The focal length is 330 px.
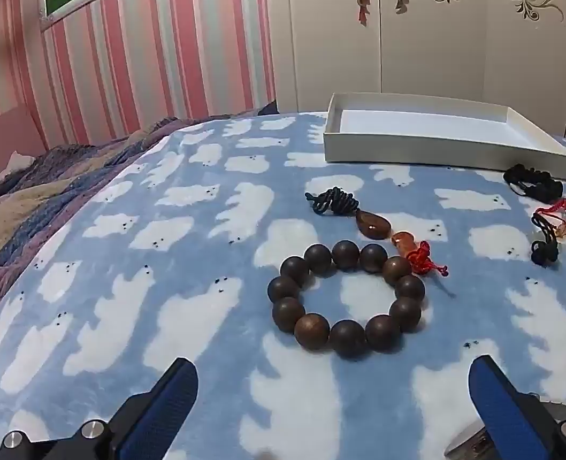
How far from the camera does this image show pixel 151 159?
1.554 feet

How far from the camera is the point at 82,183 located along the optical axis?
1103 mm

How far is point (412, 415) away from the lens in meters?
0.13

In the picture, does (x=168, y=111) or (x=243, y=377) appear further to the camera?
(x=168, y=111)

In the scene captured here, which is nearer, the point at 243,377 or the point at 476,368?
the point at 476,368

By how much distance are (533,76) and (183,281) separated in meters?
1.36

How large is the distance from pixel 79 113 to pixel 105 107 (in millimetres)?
278

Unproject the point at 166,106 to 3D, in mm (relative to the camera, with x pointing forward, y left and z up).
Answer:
(1930, 759, 795)

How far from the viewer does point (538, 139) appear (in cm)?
38.1

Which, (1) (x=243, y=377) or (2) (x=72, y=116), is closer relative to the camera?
(1) (x=243, y=377)

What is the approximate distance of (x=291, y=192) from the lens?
324 mm

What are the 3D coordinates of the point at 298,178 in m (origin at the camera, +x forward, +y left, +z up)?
(0.347, -0.016, 0.054)

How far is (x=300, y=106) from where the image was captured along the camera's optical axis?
1.21m

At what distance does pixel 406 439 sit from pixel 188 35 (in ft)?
6.80

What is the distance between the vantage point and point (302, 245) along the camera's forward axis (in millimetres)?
251

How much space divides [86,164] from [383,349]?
5.060 feet

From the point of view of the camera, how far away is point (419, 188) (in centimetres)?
30.8

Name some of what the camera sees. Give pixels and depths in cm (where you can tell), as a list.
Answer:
- bead bracelet (346, 297)
- tray (438, 147): 33.3 cm
- blanket (203, 334): 19.0 cm
